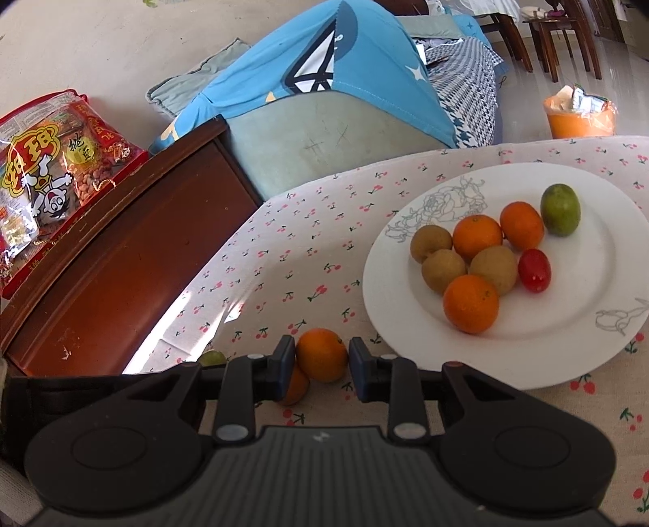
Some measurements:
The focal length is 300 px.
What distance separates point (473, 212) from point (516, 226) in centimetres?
That's roughly 7 cm.
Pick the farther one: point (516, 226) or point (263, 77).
Point (263, 77).
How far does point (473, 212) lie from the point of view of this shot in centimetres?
Roughly 22 cm from the viewpoint.
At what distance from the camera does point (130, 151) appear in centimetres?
Depth: 47 cm.
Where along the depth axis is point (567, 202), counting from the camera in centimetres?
I'd estimate 13 cm.
